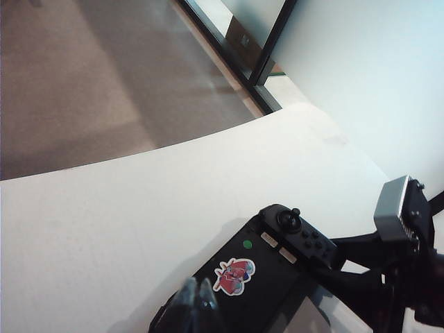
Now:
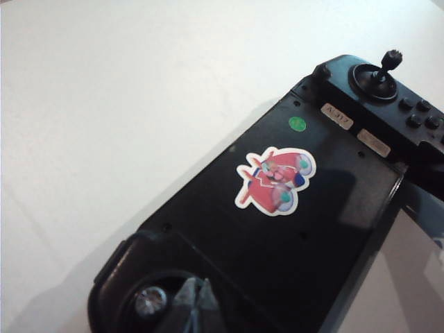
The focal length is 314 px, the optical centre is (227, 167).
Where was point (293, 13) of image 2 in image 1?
[278, 175]
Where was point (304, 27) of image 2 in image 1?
[282, 184]
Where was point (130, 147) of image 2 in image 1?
[172, 230]
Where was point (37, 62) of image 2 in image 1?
[143, 182]
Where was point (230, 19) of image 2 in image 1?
[240, 174]
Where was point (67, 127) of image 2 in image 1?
[148, 215]
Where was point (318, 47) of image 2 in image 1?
[288, 197]
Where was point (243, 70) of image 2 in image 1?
[238, 202]
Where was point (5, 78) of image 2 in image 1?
[128, 188]
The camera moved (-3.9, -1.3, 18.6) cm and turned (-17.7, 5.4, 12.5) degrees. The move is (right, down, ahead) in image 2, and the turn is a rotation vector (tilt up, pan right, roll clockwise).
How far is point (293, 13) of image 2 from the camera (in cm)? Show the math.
Same point in image 1: (278, 175)
Lens distortion: small
With the camera's turn undone = (278, 175) rotated by (17.7, -5.4, -12.5) degrees = (239, 68)
Disparity in y = 68 - 13 = 55 px
Pixels from centre = 68 - 167 = -99 px
Depth = (focal length · move down - pixels from centre · move ahead) / disparity = (314 · (-1.3) - (-99) · 18.6) / 55 = (-408.2 - (-1841.4)) / 55 = 1433.2 / 55 = 26.1 cm
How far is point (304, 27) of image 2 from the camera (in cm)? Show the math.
Same point in image 1: (282, 184)
Lens distortion: small
With the camera's turn undone = (282, 184) rotated by (17.7, -5.4, -12.5) degrees = (245, 77)
Disparity in x = 245 - 304 = -59 px
Pixels from centre = 245 - 227 = 18 px
Depth = (focal length · move right - pixels from centre · move ahead) / disparity = (314 · (-3.9) - 18 · 18.6) / (-59) = (-1224.6 - 334.8) / (-59) = -1559.4 / (-59) = 26.4 cm
